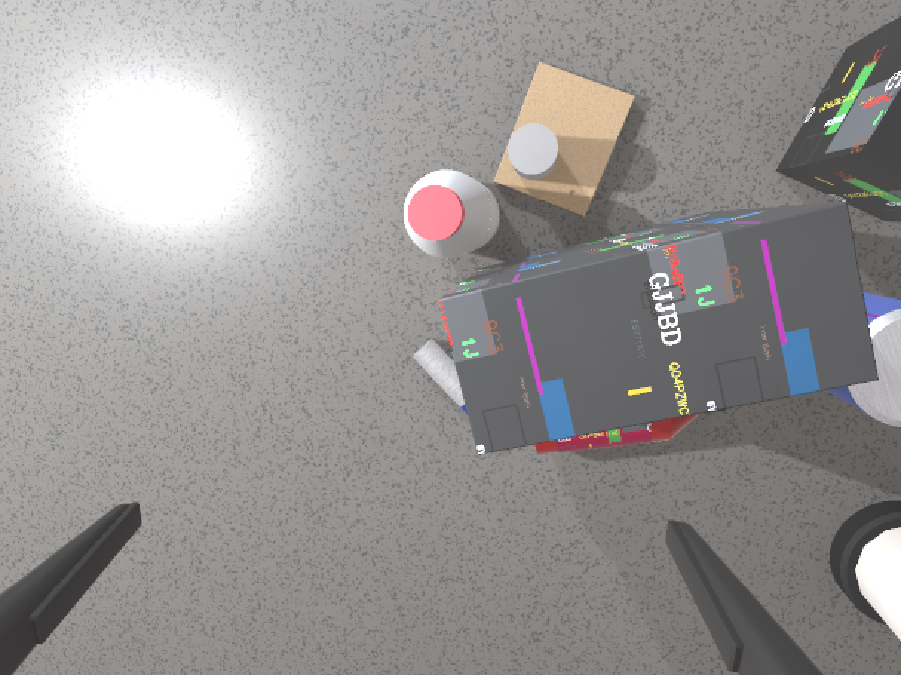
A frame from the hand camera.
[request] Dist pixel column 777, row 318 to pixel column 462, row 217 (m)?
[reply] 0.16 meters.
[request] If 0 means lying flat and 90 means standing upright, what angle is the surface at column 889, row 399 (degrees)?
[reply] 0°.
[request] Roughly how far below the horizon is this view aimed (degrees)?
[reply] 77°.
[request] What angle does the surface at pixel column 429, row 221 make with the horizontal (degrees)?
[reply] 0°.
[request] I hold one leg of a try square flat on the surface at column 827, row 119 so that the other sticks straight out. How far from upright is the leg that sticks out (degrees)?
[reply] 90°.
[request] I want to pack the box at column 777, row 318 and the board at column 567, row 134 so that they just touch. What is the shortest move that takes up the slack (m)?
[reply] 0.02 meters.
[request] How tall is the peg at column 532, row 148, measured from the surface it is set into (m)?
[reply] 0.05 meters.
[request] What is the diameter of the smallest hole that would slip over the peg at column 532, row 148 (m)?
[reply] 0.03 meters.
